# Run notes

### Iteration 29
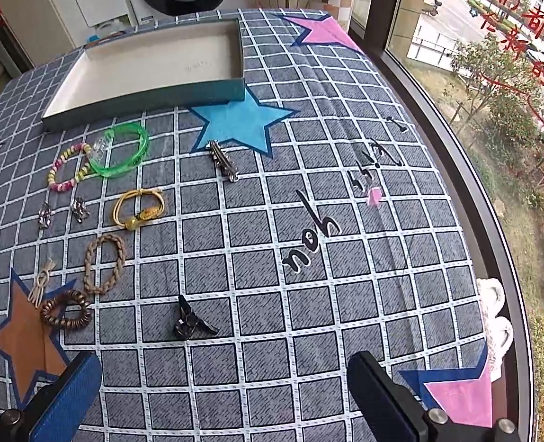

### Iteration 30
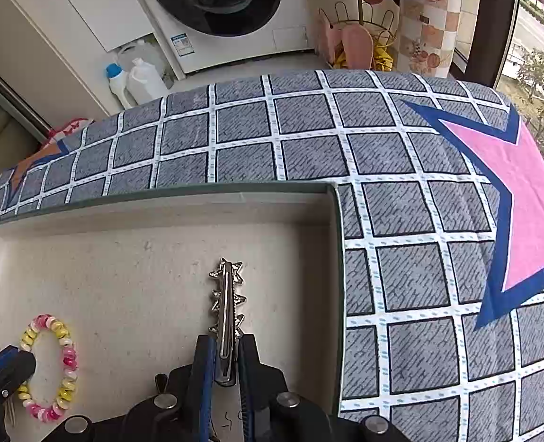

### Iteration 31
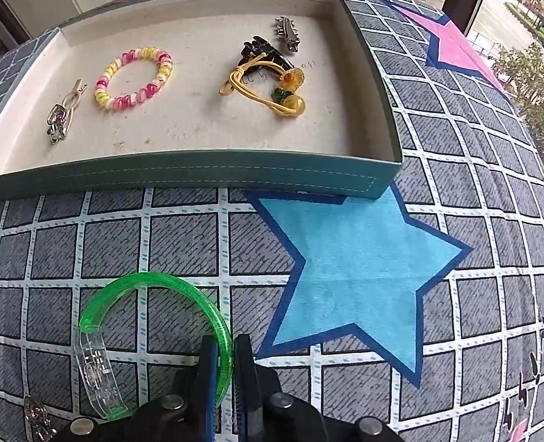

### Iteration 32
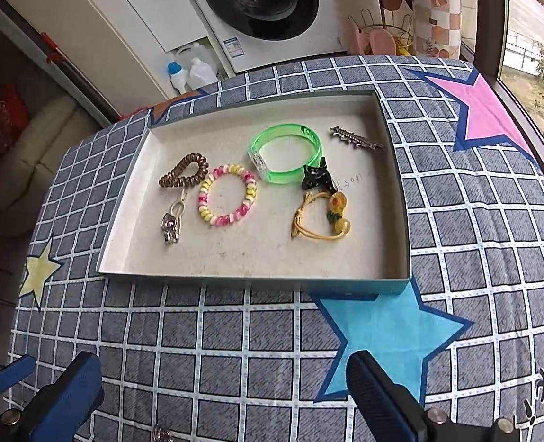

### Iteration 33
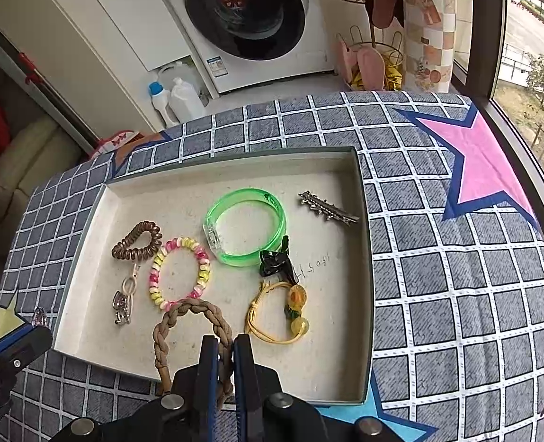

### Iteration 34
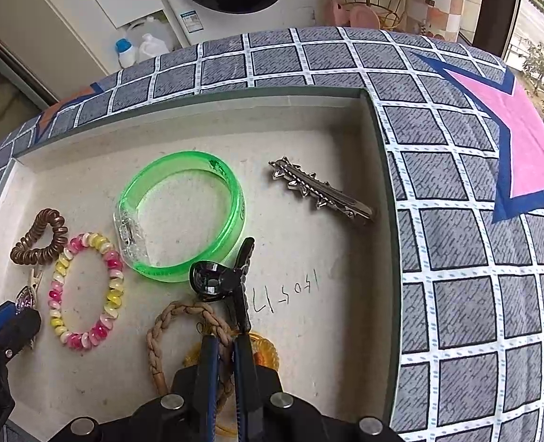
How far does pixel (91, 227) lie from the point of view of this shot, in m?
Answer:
0.167 metres.
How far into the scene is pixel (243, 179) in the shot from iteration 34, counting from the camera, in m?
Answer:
0.163 metres.
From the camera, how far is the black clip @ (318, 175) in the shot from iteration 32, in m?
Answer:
0.259 metres.
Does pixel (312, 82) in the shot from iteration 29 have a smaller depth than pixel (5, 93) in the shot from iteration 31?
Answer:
No.
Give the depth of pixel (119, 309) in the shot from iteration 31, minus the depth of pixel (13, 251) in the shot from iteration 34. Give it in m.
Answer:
-0.022 metres.
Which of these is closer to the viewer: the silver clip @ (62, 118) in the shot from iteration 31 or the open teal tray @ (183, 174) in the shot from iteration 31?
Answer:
The open teal tray.
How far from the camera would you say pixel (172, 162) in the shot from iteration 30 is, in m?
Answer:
0.190 metres.
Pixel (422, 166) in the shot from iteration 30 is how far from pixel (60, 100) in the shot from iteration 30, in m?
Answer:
1.117 metres.
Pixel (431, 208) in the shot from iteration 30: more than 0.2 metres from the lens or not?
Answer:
No.
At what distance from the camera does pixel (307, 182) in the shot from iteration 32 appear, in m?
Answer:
0.264 metres.
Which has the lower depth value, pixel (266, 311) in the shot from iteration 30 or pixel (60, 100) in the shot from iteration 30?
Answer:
Pixel (266, 311) in the shot from iteration 30.
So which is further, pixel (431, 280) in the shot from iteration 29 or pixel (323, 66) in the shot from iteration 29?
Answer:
Pixel (323, 66) in the shot from iteration 29.
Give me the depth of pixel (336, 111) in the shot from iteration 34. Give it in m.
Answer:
0.157 metres.
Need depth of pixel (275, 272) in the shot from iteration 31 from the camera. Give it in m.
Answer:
0.140 metres.
